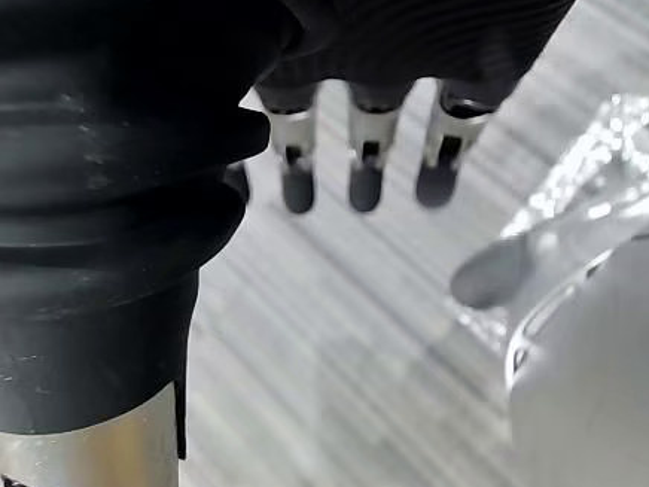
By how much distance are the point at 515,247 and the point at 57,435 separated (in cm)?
57.7

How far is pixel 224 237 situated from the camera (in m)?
0.058

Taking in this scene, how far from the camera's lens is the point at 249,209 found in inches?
26.23

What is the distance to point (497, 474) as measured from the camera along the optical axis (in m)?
0.557

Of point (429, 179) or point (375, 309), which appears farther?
point (375, 309)

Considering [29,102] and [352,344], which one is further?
[352,344]

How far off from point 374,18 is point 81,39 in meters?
0.041

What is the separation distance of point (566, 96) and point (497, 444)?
0.434 metres

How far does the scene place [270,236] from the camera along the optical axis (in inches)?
25.80

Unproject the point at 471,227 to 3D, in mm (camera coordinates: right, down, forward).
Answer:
(186, -20, 585)

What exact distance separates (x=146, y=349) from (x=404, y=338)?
564mm

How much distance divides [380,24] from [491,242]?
548 millimetres

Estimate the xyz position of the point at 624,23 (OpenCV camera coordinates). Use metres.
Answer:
(0.355, -0.261, 0.555)

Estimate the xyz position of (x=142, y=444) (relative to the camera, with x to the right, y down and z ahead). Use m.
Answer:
(-0.028, 0.030, 0.067)

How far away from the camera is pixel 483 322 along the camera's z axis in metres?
0.573

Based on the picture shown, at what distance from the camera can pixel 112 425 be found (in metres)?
0.062

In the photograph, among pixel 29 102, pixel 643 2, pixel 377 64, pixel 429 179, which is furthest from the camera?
pixel 643 2

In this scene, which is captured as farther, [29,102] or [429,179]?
[429,179]

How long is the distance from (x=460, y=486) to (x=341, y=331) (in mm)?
241

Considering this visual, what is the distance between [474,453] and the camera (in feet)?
1.857

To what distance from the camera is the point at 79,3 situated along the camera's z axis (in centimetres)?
3.8

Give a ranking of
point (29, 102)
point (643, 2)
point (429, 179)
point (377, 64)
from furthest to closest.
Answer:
point (643, 2)
point (429, 179)
point (377, 64)
point (29, 102)

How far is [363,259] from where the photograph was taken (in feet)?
2.026
